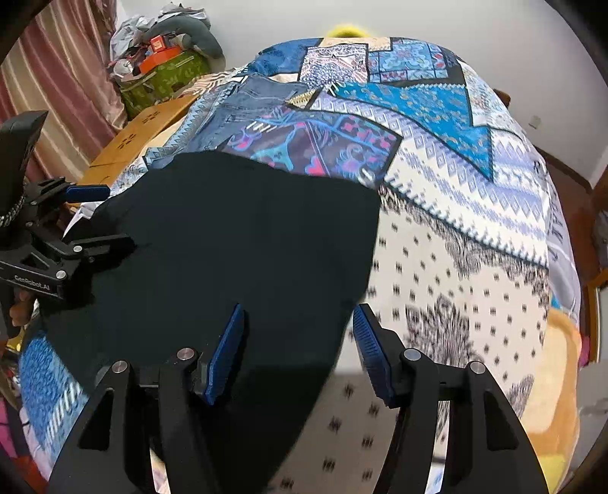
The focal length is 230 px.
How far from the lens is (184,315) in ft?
0.40

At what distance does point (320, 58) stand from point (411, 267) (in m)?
0.59

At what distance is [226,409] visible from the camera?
8.9 cm

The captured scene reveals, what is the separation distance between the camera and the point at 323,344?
116 millimetres

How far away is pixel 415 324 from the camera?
13.7 cm

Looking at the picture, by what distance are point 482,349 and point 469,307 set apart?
0.04 meters

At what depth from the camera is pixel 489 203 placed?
0.692 feet

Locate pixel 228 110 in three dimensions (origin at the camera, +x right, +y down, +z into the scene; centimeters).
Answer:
(-14.9, -30.7, 42.5)

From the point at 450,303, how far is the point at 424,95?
1.374 ft

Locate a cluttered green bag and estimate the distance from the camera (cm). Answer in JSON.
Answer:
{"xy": [163, 76], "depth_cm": 94.6}

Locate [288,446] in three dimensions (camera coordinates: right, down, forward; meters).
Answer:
(-0.004, 0.095, 0.086)

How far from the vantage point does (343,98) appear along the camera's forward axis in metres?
0.26

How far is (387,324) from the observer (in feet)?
0.44

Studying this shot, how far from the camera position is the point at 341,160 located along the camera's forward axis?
0.22 metres

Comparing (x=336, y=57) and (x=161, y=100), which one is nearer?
(x=336, y=57)

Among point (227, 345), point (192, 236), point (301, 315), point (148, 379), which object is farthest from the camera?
point (192, 236)

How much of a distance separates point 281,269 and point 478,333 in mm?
176

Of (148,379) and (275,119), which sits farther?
(275,119)
